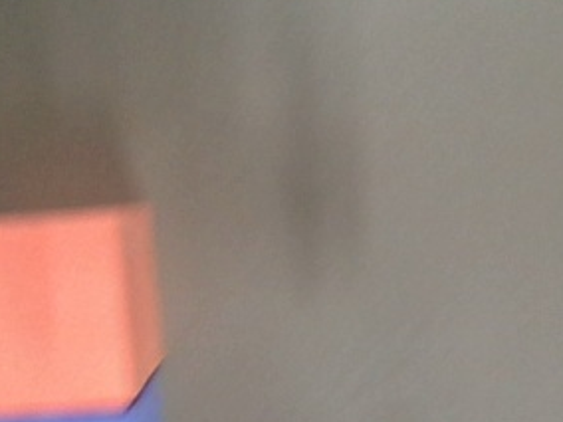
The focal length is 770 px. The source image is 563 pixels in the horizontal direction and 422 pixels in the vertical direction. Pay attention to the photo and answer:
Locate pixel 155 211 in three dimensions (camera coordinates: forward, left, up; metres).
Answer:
(0.296, 0.048, -0.001)

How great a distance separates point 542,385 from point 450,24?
0.476 ft

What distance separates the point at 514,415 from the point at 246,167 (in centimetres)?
14.5

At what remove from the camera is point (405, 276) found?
298 millimetres

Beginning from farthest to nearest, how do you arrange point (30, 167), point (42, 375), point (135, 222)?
point (30, 167)
point (135, 222)
point (42, 375)

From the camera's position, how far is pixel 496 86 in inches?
11.71

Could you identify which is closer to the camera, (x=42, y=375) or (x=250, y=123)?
(x=42, y=375)

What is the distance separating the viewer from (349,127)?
11.69 inches

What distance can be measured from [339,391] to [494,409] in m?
0.063

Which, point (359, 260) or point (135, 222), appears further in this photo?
point (359, 260)

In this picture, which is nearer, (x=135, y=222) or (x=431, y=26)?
(x=135, y=222)

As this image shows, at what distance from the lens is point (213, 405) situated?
29.7 centimetres

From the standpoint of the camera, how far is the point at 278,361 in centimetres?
29.8

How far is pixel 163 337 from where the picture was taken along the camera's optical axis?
0.297 meters

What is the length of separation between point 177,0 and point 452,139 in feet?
0.379

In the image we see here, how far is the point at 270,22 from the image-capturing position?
0.971 feet

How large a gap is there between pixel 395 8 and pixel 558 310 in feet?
0.434

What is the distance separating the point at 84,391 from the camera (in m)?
0.236

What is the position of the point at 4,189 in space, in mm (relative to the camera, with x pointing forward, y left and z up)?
(295, 104, 8)

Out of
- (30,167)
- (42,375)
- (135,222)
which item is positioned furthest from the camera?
(30,167)

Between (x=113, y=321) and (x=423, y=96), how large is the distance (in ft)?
0.474

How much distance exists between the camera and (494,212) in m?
0.298

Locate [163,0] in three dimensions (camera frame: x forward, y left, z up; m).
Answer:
(0.295, 0.043, 0.077)
